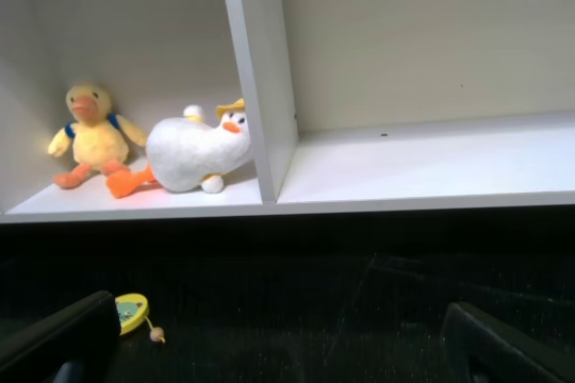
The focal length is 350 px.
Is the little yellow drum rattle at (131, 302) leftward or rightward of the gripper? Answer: Left.
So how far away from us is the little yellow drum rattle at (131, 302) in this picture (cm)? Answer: 34.4 cm.
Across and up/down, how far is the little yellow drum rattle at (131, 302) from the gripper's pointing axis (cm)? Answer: 15.6 cm to the left, 18.4 cm down.
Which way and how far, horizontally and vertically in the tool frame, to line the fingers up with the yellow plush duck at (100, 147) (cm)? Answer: 23.7 cm to the left, 8.0 cm down.
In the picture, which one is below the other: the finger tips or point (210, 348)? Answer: Point (210, 348).
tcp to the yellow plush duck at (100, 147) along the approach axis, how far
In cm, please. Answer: 33.3 cm.
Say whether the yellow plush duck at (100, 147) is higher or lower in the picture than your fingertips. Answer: Higher.
